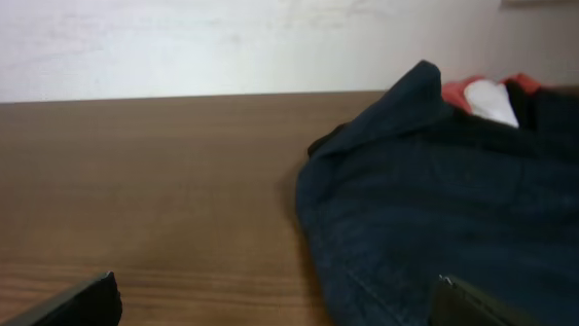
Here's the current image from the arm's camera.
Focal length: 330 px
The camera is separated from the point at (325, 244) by 28.2 cm.
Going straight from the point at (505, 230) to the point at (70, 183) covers 47.2 cm.
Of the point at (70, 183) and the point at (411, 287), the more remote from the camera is the point at (70, 183).
